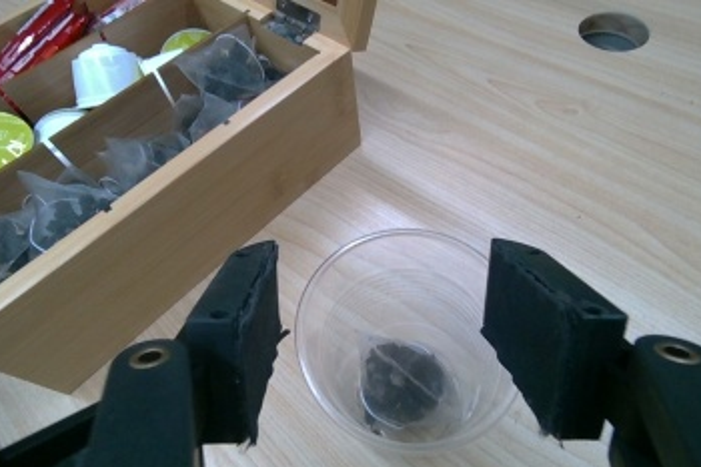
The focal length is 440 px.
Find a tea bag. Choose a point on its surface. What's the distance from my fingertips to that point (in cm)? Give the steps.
Where the fingertips would meet: pixel (380, 265), depth ≈ 11.2 cm
Tea bag: pixel (403, 381), depth ≈ 20.4 cm
Forward = object depth - fingertip depth = 20.4 - 11.2 = 9.2 cm
Right of the fingertips ≈ 1.8 cm
Down from the fingertips ≈ 6.0 cm
Straight-line distance = sqrt(forward^2 + right^2 + down^2) = sqrt(9.2^2 + 1.8^2 + 6.0^2) = 11.1 cm
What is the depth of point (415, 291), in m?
0.24
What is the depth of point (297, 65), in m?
0.26
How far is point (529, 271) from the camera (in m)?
0.09
